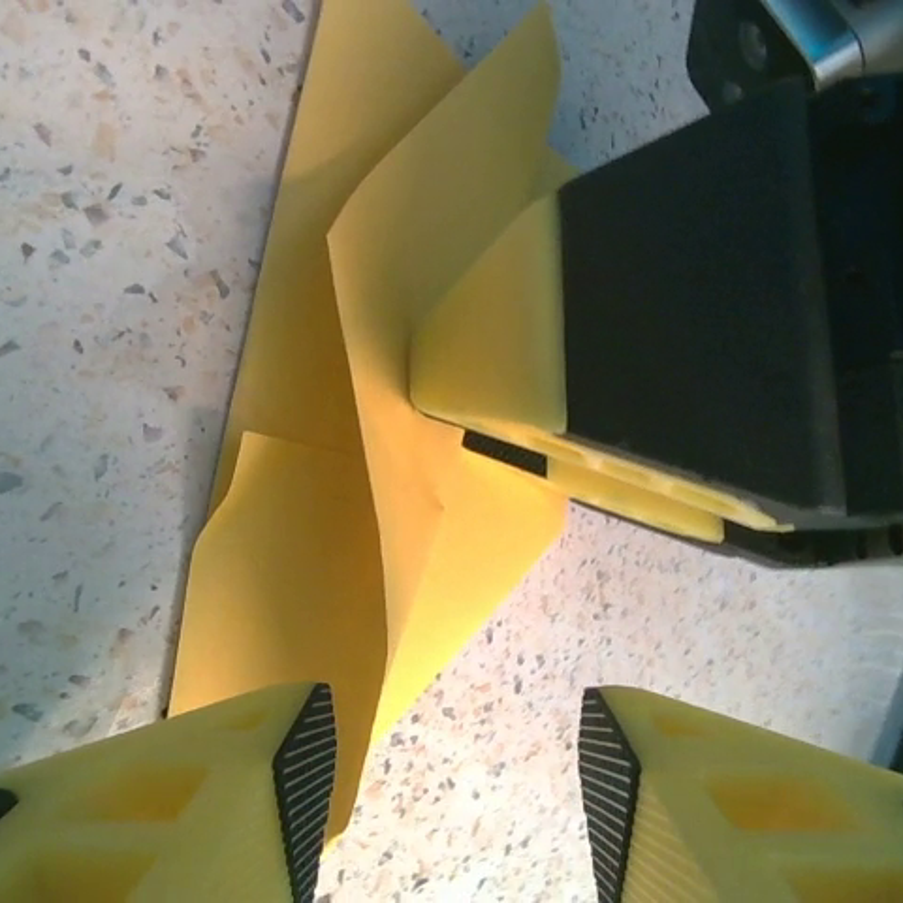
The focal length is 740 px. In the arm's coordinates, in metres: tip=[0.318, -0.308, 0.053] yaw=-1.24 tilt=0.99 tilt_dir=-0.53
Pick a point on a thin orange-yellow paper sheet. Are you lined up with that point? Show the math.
Thin orange-yellow paper sheet: at (362, 544)
Going straight down, the gripper lands at: (270, 674)
Error right in the picture: about 0.016 m
Error up in the picture: about 0.022 m
Picture right, in the arm's axes = (cos(yaw), sin(yaw)) = (cos(-1.24), sin(-1.24)) = (0.325, -0.946)
Picture up, in the arm's axes = (-sin(yaw), cos(yaw)) = (0.946, 0.325)
Move = error right * picture right + error up * picture up = 0.016 * (0.325, -0.946) + 0.022 * (0.946, 0.325) = (0.026, -0.008) m
New position = tip + move = (0.318, -0.308) + (0.026, -0.008) = (0.344, -0.316) m
Length of the move = sqrt(0.026^2 + (-0.008)^2) = 0.027 m
Lined up (within 0.02 m)? 0.027 >= 0.02, so no
